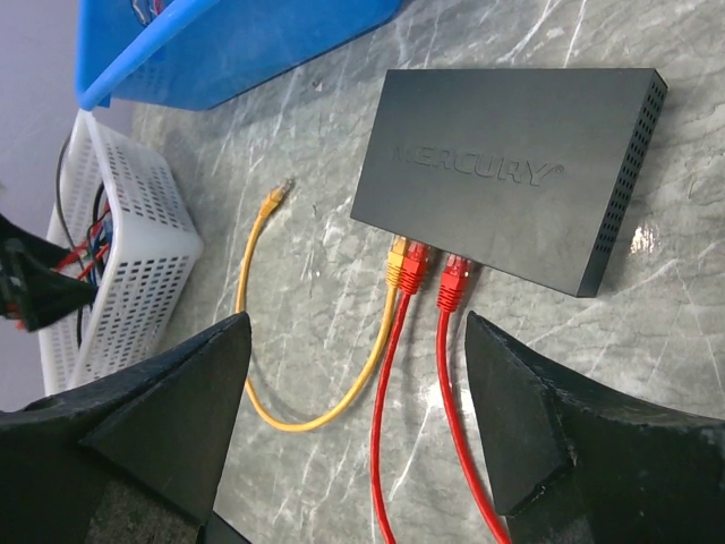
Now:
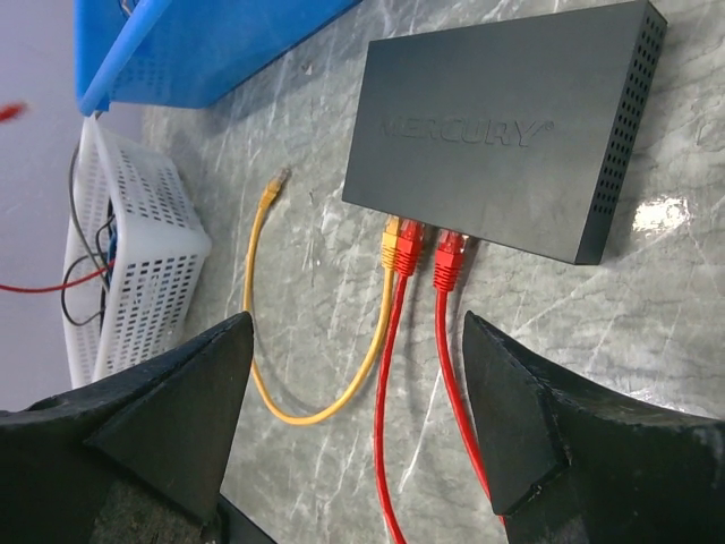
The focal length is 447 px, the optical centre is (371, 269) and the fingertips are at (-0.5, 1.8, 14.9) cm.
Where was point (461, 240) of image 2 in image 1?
[466, 264]
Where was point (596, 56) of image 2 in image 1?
[605, 111]
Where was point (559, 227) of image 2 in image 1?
[563, 261]
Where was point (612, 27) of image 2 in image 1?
[621, 89]
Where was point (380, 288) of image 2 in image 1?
[381, 303]
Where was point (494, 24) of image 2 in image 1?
[509, 70]
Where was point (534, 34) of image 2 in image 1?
[547, 85]
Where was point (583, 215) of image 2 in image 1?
[587, 253]
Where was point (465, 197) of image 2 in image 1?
[474, 226]
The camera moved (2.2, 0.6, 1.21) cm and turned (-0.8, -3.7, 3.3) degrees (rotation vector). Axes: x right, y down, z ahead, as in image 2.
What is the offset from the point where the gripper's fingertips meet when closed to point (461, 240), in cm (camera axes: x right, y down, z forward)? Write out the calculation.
Match in image 1: (466, 264)
Lens distortion: small
Without the rotation = (466, 264) rotated by (0.8, 3.7, -3.3) degrees = (496, 251)
Disparity in x = 496 - 461 = 35 px
Pixels from centre = 496 - 371 = 125 px
Depth = (focal length × move right - pixels from centre × move ahead) / disparity = (447 × 2.2 - 125 × 1.21) / 35 = (983.4 - 151.25) / 35 = 832.15 / 35 = 23.8 cm
Right of the camera = (x - centre x) × depth / focal length = (461 - 371) × 23.8 / 447 = 4.8 cm
Down from the camera = (y - centre y) × depth / focal length = (240 - 269) × 23.8 / 447 = -1.5 cm
Offset = (right, down, depth) - fingertips = (4.8, -1.5, 23.8) - (-0.5, 1.8, 14.9) = (5.3, -3.3, 8.9) cm
Between the fingers? no
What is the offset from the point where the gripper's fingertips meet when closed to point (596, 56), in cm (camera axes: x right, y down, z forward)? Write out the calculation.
Match in image 1: (605, 111)
Lens distortion: small
Without the rotation = (605, 111) rotated by (0.8, 3.7, -3.3) degrees = (634, 83)
Disparity in x = 634 - 596 = 38 px
Pixels from centre = 634 - 371 = 263 px
Depth = (focal length × move right - pixels from centre × move ahead) / disparity = (447 × 2.2 - 263 × 1.21) / 38 = (983.4 - 318.23) / 38 = 665.17 / 38 = 17.5 cm
Right of the camera ≈ 8.9 cm
Down from the camera ≈ -8.5 cm
Offset = (right, down, depth) - fingertips = (8.9, -8.5, 17.5) - (-0.5, 1.8, 14.9) = (9.4, -10.3, 2.6) cm
Between the fingers? no
